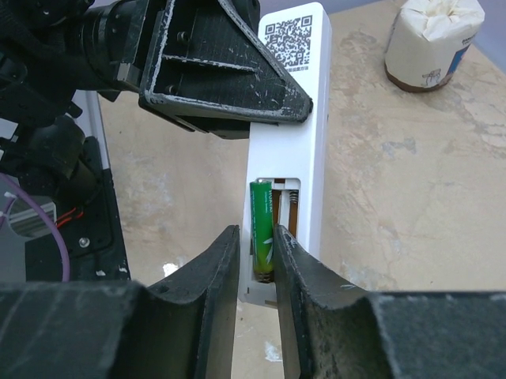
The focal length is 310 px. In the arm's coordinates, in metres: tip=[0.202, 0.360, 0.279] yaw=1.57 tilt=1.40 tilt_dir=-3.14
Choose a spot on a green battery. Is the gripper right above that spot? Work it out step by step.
Green battery: pixel (262, 225)
Where the gripper would land: (256, 231)
Gap right in the image ≈ 0.003 m
Gap up in the image ≈ 0.000 m
Image right, in the arm's axes = (cos(yaw), sin(yaw)) = (cos(1.57), sin(1.57)) = (0.001, 1.000)
Image up, in the arm's axes = (-sin(yaw), cos(yaw)) = (-1.000, 0.001)
Move = gap right * image right + gap up * image up = 0.003 * (0.001, 1.000) + 0.000 * (-1.000, 0.001) = (0.000, 0.003) m
Goal = tip + move = (0.202, 0.360) + (0.000, 0.003) = (0.202, 0.363) m
Distance to move = sqrt(0.000^2 + 0.003^2) = 0.003 m
Lined up (within 0.02 m)? 0.003 < 0.02, so yes
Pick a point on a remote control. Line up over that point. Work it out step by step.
Remote control: pixel (304, 126)
Where the gripper would land: (256, 231)
Gap right in the image ≈ 0.023 m
Gap up in the image ≈ 0.039 m
Image right, in the arm's axes = (cos(yaw), sin(yaw)) = (cos(1.57), sin(1.57)) = (0.001, 1.000)
Image up, in the arm's axes = (-sin(yaw), cos(yaw)) = (-1.000, 0.001)
Move = gap right * image right + gap up * image up = 0.023 * (0.001, 1.000) + 0.039 * (-1.000, 0.001) = (-0.039, 0.023) m
Goal = tip + move = (0.202, 0.360) + (-0.039, 0.023) = (0.163, 0.383) m
Distance to move = sqrt((-0.039)^2 + 0.023^2) = 0.045 m
Lined up to begin with (within 0.02 m)? 0.045 >= 0.02, so no
